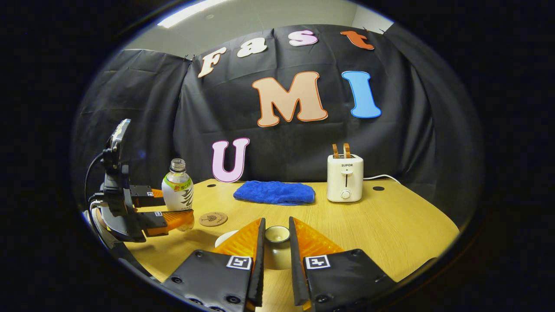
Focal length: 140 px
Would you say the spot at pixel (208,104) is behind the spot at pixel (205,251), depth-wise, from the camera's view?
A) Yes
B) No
A) Yes
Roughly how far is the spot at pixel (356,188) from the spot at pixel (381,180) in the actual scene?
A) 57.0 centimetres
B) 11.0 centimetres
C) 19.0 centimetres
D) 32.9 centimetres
D) 32.9 centimetres
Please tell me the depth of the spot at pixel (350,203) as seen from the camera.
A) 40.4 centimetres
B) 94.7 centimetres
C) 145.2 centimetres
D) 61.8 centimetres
A) 40.4 centimetres
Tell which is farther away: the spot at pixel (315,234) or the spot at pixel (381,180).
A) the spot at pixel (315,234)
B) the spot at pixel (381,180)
B) the spot at pixel (381,180)
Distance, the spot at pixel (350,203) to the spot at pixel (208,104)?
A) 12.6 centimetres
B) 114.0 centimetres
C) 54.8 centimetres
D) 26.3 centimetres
B) 114.0 centimetres
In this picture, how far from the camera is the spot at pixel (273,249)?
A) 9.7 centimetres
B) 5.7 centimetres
A) 9.7 centimetres
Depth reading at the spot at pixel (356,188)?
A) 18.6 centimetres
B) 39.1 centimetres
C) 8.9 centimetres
B) 39.1 centimetres
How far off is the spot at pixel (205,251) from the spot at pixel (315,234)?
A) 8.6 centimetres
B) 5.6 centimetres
A) 8.6 centimetres
